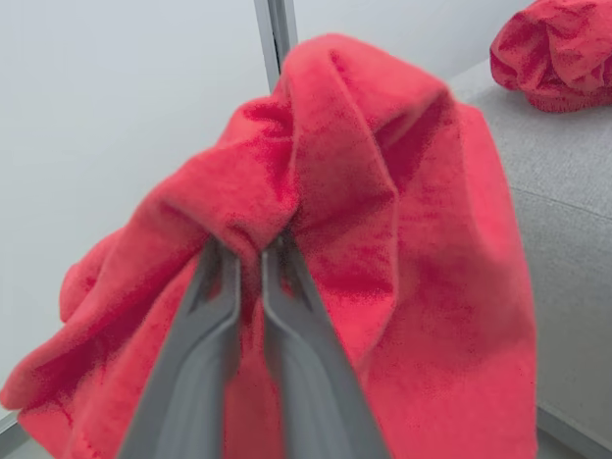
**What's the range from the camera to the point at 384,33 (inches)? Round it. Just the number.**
36

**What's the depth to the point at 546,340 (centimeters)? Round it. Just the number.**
47

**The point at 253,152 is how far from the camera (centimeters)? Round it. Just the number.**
9

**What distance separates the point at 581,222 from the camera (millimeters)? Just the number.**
416

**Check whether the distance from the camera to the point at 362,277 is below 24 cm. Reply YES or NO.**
YES.

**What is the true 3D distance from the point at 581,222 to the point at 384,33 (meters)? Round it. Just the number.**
0.62

